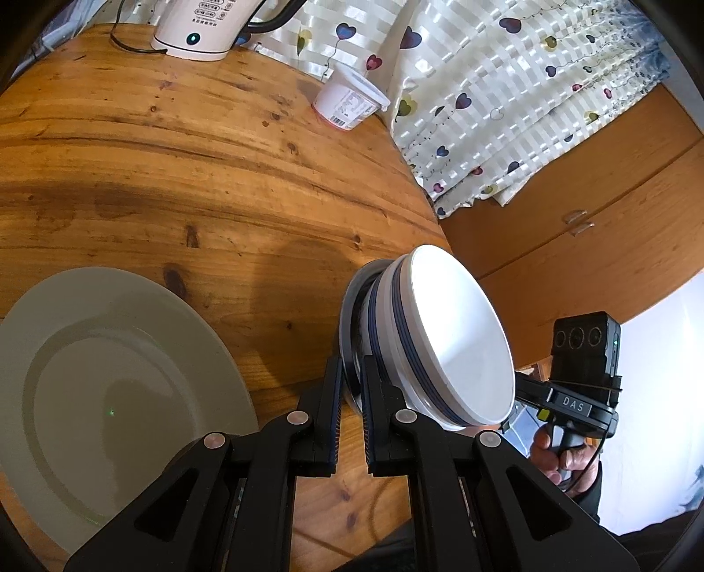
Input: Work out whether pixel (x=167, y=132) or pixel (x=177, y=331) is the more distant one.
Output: pixel (x=167, y=132)
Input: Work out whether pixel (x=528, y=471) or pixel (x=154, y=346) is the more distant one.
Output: pixel (x=154, y=346)
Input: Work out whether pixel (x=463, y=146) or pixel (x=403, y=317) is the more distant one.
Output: pixel (x=463, y=146)
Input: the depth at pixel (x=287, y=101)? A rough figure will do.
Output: 33 cm
